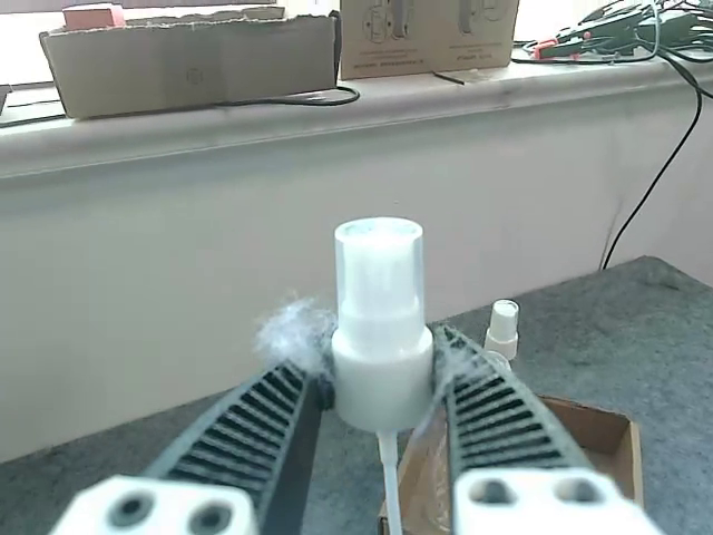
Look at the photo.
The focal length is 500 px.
Input: Which object has the greater depth, the spot at pixel <636, 321> or the spot at pixel <13, 259>? Answer in a sentence.
Output: The spot at pixel <636, 321> is the more distant one.
Input: Who's closer to the camera, the spot at pixel <181, 86> or the spot at pixel <607, 211>? Tell me briefly.
Output: Going with the spot at pixel <181, 86>.
Input: What's the camera depth reading for the spot at pixel <563, 144>? A rough figure will do. Tell me briefly.
Output: 51 centimeters.
Input: For this image, determine the depth of the spot at pixel <602, 458>. A rough figure will do. Answer in a sentence.
Output: The depth is 40 centimeters.
Input: The spot at pixel <709, 437> and the spot at pixel <563, 144>: distance? A rough figure will do. Answer in a sentence.
Output: It's about 29 centimeters.
Input: Does the spot at pixel <709, 437> lie beyond 65 centimeters of the camera? Reply YES or NO.
Output: NO
Input: Please give distance of the spot at pixel <13, 259> from the spot at pixel <636, 321>. A rough figure will do. Answer in a sentence.
Output: I get 58 centimeters.
